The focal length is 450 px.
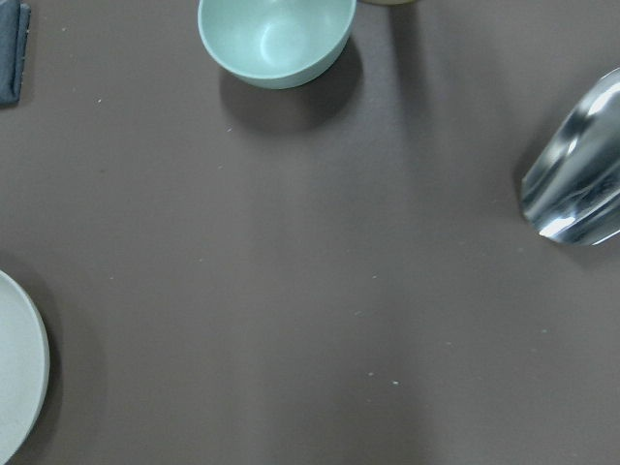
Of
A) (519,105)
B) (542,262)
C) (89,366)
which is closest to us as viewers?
(542,262)

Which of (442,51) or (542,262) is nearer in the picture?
(542,262)

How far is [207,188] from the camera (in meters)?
0.405

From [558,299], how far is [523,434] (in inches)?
3.98

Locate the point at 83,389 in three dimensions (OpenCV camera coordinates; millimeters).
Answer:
(-199, 139, 390)

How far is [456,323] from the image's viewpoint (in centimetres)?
34.5

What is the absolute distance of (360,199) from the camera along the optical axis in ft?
1.239

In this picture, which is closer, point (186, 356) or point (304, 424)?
point (304, 424)

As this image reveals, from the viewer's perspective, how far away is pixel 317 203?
0.384m

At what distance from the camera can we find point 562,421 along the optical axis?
31.9 cm

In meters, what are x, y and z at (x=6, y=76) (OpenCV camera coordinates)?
(-0.317, -0.161, 0.464)

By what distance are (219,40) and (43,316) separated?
0.974 ft

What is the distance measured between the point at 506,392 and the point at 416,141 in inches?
8.18

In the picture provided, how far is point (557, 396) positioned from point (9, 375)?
0.458m

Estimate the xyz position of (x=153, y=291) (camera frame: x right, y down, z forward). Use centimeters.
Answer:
(-13.9, 5.3, 39.6)

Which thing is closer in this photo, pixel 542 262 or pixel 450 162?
pixel 542 262

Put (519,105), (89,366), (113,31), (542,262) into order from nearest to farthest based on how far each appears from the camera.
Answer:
(542,262)
(519,105)
(89,366)
(113,31)

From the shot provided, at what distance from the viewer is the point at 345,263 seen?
0.370 metres

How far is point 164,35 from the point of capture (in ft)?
1.466

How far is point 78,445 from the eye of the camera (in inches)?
15.02

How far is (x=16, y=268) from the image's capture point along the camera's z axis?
427 millimetres

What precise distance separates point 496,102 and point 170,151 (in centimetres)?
29.2

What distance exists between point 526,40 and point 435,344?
0.264m
